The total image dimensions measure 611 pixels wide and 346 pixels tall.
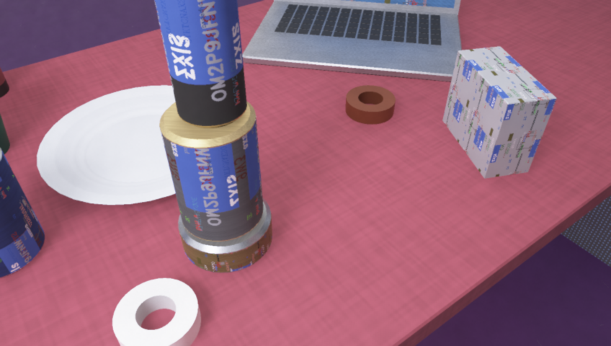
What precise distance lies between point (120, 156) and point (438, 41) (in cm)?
49.9

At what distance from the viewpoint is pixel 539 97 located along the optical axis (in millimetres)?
482

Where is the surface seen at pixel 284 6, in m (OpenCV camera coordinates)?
(-0.038, -0.295, 0.867)

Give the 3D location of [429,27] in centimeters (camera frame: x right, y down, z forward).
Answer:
(20.3, -23.7, 80.0)

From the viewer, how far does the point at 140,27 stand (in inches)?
89.22

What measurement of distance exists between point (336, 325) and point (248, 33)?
0.556 meters

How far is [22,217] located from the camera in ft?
1.404

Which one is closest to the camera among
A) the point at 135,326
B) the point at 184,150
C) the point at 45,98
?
the point at 184,150

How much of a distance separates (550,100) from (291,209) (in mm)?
278

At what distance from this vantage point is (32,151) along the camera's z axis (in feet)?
1.891

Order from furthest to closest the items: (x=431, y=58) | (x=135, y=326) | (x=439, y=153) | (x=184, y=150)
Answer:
1. (x=431, y=58)
2. (x=439, y=153)
3. (x=135, y=326)
4. (x=184, y=150)

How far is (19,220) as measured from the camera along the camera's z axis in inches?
16.73

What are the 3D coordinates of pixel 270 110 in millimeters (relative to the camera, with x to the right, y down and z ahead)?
(-46, -81, 640)

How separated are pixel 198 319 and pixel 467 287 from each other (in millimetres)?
232

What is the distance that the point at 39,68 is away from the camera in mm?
723

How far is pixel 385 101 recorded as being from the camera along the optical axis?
0.622 meters

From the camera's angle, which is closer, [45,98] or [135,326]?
[135,326]

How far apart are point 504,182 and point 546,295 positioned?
0.768 meters

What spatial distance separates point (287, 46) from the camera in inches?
29.55

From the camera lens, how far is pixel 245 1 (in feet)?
8.189

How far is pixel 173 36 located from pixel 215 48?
0.091 ft

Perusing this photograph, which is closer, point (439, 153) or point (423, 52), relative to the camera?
point (439, 153)
